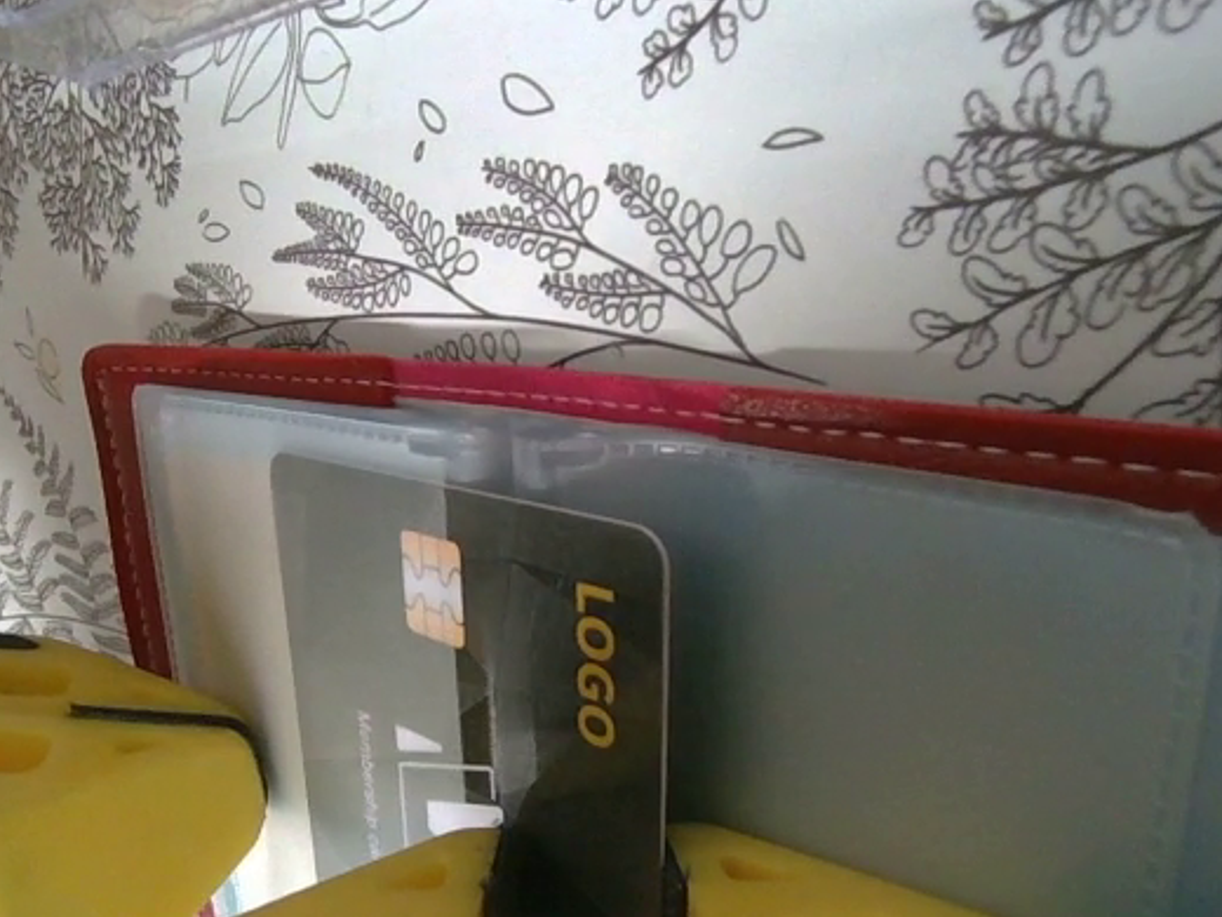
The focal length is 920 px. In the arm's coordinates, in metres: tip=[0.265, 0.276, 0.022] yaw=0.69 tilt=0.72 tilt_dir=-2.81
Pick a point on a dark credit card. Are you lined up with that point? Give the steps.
Dark credit card: pixel (522, 636)
Spot straight below the gripper: (587, 866)
Offset right in the picture ≈ -0.004 m
Offset up in the picture ≈ 0.025 m
Picture right, in the arm's axes = (cos(yaw), sin(yaw)) = (cos(0.69), sin(0.69)) = (0.771, 0.637)
Picture up, in the arm's axes = (-sin(yaw), cos(yaw)) = (-0.637, 0.771)
Move = offset right × picture right + offset up × picture up = -0.004 × (0.771, 0.637) + 0.025 × (-0.637, 0.771) = (-0.019, 0.017) m
Target = tip + move = (0.265, 0.276) + (-0.019, 0.017) = (0.246, 0.293) m
Distance to move = √((-0.019)² + 0.017²) = 0.025 m
Lined up (within 0.02 m)? 0.025 ≥ 0.02, so no
